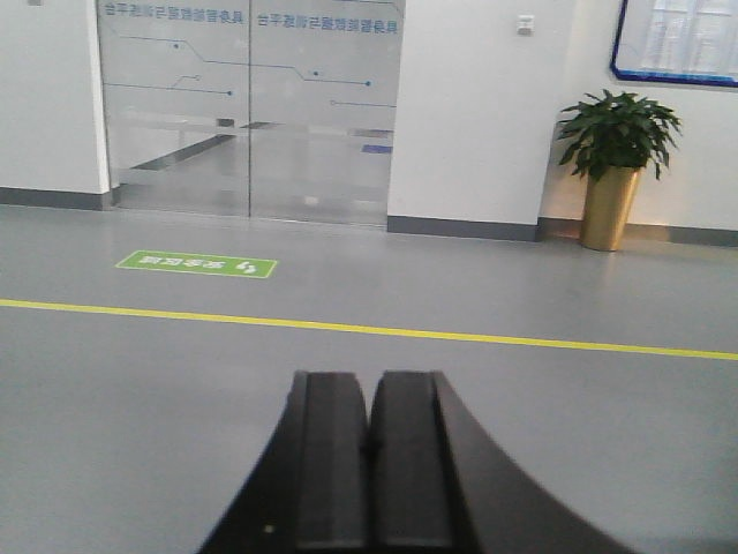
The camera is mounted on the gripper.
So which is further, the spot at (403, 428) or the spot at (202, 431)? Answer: spot at (202, 431)
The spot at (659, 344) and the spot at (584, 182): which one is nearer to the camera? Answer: spot at (659, 344)
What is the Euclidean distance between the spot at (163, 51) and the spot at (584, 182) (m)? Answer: 2.8
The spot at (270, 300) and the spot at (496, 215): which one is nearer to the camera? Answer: spot at (270, 300)
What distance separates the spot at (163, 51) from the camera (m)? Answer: 3.5
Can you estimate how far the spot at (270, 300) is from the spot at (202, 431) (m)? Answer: 0.9
